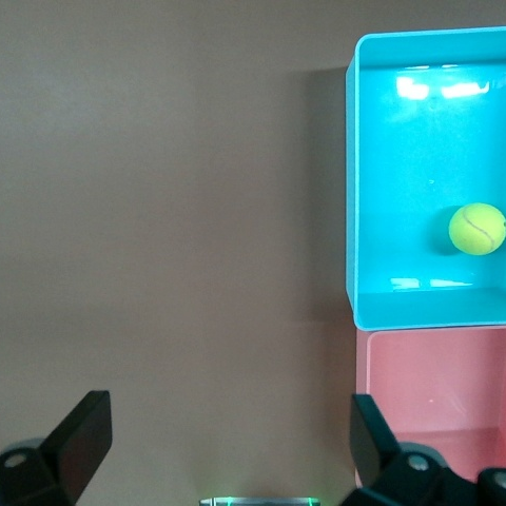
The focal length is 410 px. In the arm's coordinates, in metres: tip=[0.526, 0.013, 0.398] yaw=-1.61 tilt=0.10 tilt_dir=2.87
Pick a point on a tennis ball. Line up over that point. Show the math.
Tennis ball: at (478, 229)
Going straight down, the gripper lands at: (256, 236)
Gap right in the picture: about 0.270 m
Gap up in the picture: about 0.017 m
Picture right, in the arm's axes = (cos(yaw), sin(yaw)) = (cos(-1.61), sin(-1.61)) = (-0.039, -0.999)
Picture up, in the arm's axes = (-sin(yaw), cos(yaw)) = (0.999, -0.039)
Move = gap right * picture right + gap up * picture up = 0.270 * (-0.039, -0.999) + 0.017 * (0.999, -0.039) = (0.006, -0.270) m
New position = tip + move = (0.526, 0.013) + (0.006, -0.270) = (0.532, -0.257) m
Distance to move = sqrt(0.006^2 + (-0.270)^2) = 0.270 m
Lined up before moving (within 0.02 m)? 0.270 >= 0.02, so no
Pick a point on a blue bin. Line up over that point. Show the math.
Blue bin: at (353, 190)
Going straight down, the gripper lands at: (256, 236)
Gap right in the picture: about 0.112 m
Gap up in the picture: about 0.065 m
Picture right, in the arm's axes = (cos(yaw), sin(yaw)) = (cos(-1.61), sin(-1.61)) = (-0.039, -0.999)
Picture up, in the arm's axes = (-sin(yaw), cos(yaw)) = (0.999, -0.039)
Move = gap right * picture right + gap up * picture up = 0.112 * (-0.039, -0.999) + 0.065 * (0.999, -0.039) = (0.061, -0.114) m
New position = tip + move = (0.526, 0.013) + (0.061, -0.114) = (0.587, -0.101) m
Distance to move = sqrt(0.061^2 + (-0.114)^2) = 0.129 m
Lined up before moving (within 0.02 m)? 0.129 >= 0.02, so no
